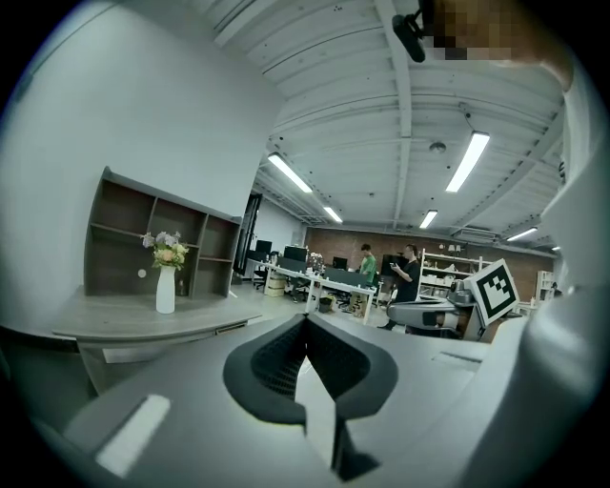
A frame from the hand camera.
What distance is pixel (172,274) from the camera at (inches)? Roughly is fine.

21 in

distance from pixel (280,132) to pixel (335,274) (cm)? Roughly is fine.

261 cm

